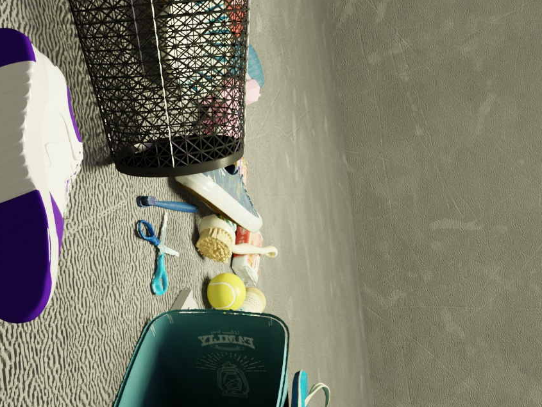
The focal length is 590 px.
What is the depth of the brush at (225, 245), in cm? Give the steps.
Edges: (201, 218), (273, 257)
Real size parallel to the image plane ≈ 14.8 cm
Size in pixels = √((273 − 201)² + (257 − 218)²) = 82 px
Depth = focal length × real size ÷ size in pixels = 590 × 14.8 ÷ 82 = 106.5 cm
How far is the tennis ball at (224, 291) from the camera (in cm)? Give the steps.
Edges: (206, 291), (246, 291)
Real size parallel to the image plane ≈ 6.6 cm
Size in pixels = 246 − 206 = 40 px
Depth = focal length × real size ÷ size in pixels = 590 × 6.6 ÷ 40 = 97.3 cm
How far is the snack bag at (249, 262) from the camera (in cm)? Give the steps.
Edges: (255, 232), (247, 285)
Real size parallel to the image plane ≈ 10.7 cm
Size in pixels = √((255 − 247)² + (285 − 232)²) = 54 px
Depth = focal length × real size ÷ size in pixels = 590 × 10.7 ÷ 54 = 116.9 cm
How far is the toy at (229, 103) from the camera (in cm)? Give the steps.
Edges: (200, 102), (255, 102)
Real size parallel to the image plane ≈ 9.7 cm
Size in pixels = 255 − 200 = 55 px
Depth = focal length × real size ÷ size in pixels = 590 × 9.7 ÷ 55 = 104.1 cm
